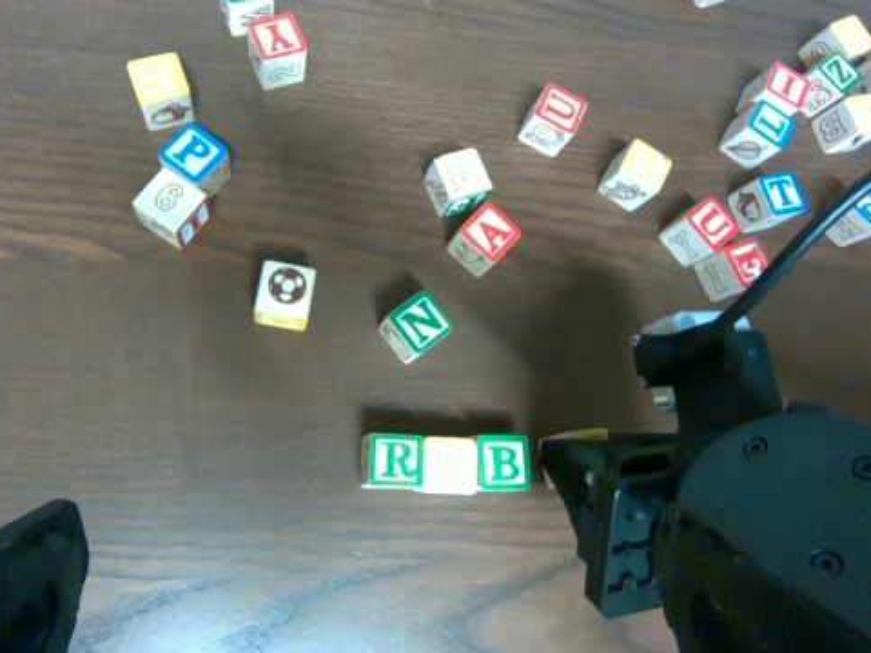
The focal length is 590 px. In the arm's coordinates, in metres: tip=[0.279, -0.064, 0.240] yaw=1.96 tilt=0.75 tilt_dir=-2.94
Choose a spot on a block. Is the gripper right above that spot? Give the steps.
Block: at (156, 71)
Spot straight below the gripper: (283, 505)
Offset right in the image ≈ -0.089 m
Offset up in the image ≈ 0.245 m
Image right, in the arm's axes = (cos(yaw), sin(yaw)) = (cos(1.96), sin(1.96)) = (-0.379, 0.925)
Image up, in the arm's axes = (-sin(yaw), cos(yaw)) = (-0.925, -0.379)
Move = offset right * image right + offset up * image up = -0.089 * (-0.379, 0.925) + 0.245 * (-0.925, -0.379) = (-0.193, -0.175) m
New position = tip + move = (0.279, -0.064) + (-0.193, -0.175) = (0.086, -0.239) m
Length of the move = sqrt((-0.193)^2 + (-0.175)^2) = 0.261 m
Lined up (within 0.02 m)? 0.261 >= 0.02, so no
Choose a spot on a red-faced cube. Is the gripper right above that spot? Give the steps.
Red-faced cube: at (489, 234)
Spot straight below the gripper: (283, 505)
Offset right in the image ≈ 0.114 m
Offset up in the image ≈ 0.159 m
Image right, in the arm's axes = (cos(yaw), sin(yaw)) = (cos(1.96), sin(1.96)) = (-0.379, 0.925)
Image up, in the arm's axes = (-sin(yaw), cos(yaw)) = (-0.925, -0.379)
Move = offset right * image right + offset up * image up = 0.114 * (-0.379, 0.925) + 0.159 * (-0.925, -0.379) = (-0.190, 0.045) m
New position = tip + move = (0.279, -0.064) + (-0.190, 0.045) = (0.089, -0.019) m
Length of the move = sqrt((-0.190)^2 + 0.045^2) = 0.195 m
Lined up (within 0.02 m)? 0.195 >= 0.02, so no
